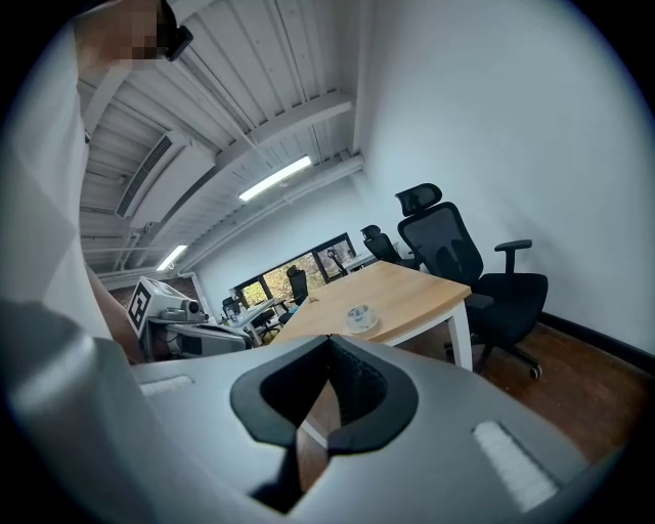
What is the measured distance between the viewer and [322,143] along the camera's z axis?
2.501 m

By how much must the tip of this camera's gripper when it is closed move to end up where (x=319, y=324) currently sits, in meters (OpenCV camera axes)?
(-0.044, 0.236, 0.575)

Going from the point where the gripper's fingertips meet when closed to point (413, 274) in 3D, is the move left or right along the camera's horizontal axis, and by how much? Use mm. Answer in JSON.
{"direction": "right", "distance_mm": 428}

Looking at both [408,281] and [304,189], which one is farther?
[304,189]

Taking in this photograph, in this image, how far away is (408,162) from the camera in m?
1.426

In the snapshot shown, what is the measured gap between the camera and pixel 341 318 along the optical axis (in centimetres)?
64.8

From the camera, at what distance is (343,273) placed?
289.0cm

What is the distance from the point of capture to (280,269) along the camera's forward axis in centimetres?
387.8

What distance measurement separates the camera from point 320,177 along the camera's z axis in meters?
2.690

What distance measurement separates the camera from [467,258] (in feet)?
2.589

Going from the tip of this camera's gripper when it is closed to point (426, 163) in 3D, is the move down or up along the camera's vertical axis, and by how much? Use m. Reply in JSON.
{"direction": "up", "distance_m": 0.989}

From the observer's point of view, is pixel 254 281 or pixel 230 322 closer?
pixel 230 322

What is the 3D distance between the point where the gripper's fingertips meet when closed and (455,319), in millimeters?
528

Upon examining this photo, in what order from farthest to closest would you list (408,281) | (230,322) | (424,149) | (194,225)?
(194,225), (230,322), (424,149), (408,281)

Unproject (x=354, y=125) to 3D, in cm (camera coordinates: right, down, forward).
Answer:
(34.6, -199.8, 182.3)

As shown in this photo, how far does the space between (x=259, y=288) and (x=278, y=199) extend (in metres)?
2.446

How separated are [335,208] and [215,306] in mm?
4455

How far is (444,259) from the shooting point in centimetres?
79.8

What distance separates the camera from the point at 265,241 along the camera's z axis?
12.089ft

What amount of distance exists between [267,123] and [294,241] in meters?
2.473

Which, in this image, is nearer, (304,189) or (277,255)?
(304,189)

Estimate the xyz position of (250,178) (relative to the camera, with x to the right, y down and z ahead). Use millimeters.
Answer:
(-1518, -1573, 2527)

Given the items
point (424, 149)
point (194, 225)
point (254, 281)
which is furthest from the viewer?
point (254, 281)

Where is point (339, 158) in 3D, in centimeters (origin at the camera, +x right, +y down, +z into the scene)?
(18.7, -232.1, 308.6)

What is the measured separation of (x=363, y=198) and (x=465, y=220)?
2.240 meters

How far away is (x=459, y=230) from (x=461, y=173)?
500 mm

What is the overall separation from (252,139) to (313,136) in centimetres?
111.4
